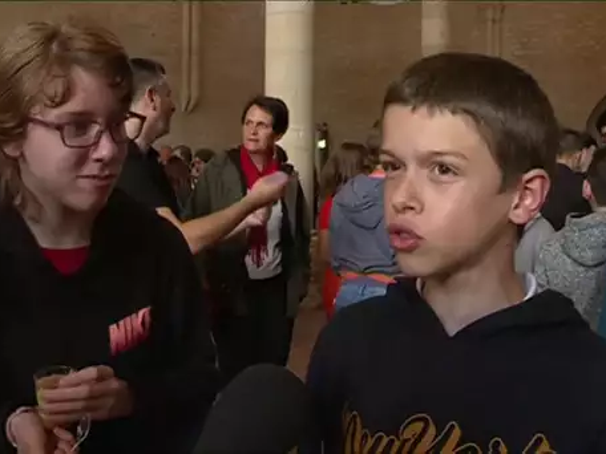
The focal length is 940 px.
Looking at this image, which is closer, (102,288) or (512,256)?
(512,256)

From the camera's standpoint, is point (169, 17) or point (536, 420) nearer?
point (536, 420)

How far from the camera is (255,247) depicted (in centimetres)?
403

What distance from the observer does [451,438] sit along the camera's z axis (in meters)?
1.13

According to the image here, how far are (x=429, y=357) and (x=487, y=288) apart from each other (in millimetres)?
123

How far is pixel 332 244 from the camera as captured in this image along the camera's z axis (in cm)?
406

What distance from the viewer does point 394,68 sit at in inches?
619

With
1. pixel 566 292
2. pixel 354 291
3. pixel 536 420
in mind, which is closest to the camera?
pixel 536 420

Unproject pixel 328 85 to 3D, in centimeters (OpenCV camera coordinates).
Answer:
(44, -240, 1591)

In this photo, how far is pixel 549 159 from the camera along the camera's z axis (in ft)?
3.99

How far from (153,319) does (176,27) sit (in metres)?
14.1

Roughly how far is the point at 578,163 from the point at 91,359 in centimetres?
496

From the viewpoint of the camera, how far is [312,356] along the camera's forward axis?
126 cm

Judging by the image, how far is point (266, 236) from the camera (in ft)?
13.3

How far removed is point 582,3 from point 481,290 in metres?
15.2

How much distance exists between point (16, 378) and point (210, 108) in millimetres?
14063

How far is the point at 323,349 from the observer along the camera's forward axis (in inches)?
49.1

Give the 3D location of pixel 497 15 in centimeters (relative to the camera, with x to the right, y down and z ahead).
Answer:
(321, -350, 1552)

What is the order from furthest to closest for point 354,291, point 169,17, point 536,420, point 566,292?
point 169,17
point 354,291
point 566,292
point 536,420

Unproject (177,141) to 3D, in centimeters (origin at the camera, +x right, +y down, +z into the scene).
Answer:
(-203, -139, 1518)

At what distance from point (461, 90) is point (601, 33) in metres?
15.1

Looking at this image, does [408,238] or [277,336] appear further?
[277,336]

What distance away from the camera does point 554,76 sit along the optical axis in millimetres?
15456
